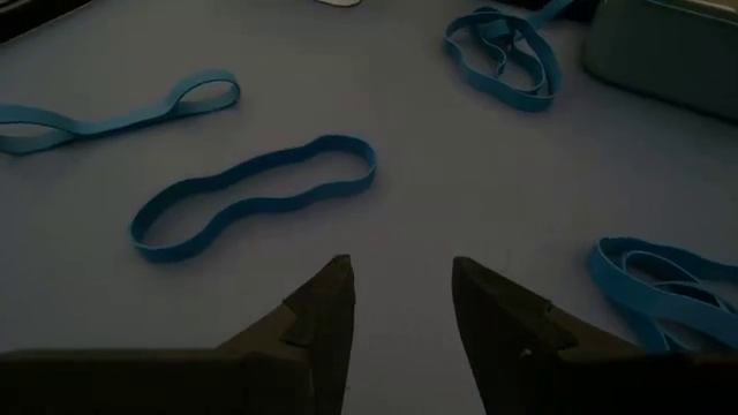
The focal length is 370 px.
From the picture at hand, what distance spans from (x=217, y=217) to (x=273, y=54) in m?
0.20

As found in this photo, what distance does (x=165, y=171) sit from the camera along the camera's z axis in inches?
9.58

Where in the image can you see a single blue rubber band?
[249, 197]

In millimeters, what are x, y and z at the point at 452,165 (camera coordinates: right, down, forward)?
(59, -34, 275)

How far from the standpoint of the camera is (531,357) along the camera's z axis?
65 mm

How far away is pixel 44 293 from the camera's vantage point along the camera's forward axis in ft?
0.61

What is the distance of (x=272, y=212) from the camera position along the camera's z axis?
23.2 cm

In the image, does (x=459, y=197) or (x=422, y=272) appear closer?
(x=422, y=272)

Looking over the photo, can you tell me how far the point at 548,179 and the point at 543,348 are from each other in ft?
0.79

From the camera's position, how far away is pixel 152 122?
0.880ft

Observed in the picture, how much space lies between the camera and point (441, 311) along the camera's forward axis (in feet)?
0.66

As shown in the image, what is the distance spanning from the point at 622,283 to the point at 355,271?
5.71 inches

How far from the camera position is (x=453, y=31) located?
385 mm

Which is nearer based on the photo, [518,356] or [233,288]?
[518,356]

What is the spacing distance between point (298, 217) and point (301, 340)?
6.89 inches

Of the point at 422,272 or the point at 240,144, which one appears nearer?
the point at 422,272

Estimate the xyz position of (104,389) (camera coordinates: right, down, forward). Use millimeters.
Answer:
(-26, 17, 36)

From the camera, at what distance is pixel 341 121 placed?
0.960 ft
